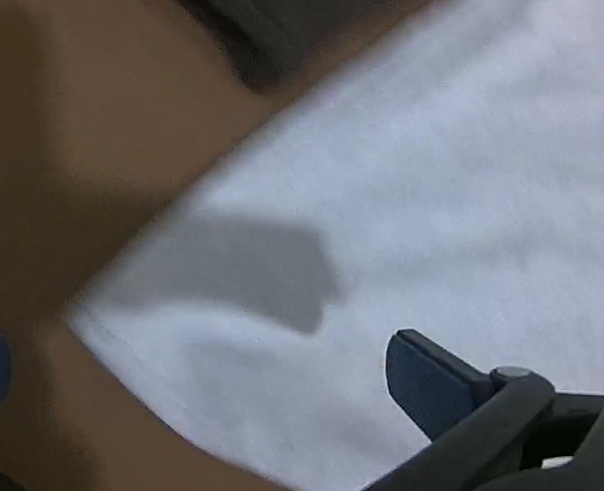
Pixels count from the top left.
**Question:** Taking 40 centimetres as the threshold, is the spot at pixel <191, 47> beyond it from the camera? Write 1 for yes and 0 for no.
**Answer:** 0

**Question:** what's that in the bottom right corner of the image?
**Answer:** It's part of the gripper, a dark finger with a blue-grey pad.

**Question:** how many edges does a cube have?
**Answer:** 12 edges

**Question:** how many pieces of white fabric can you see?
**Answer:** There's one piece of white fabric.

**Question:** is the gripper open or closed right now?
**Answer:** looks open

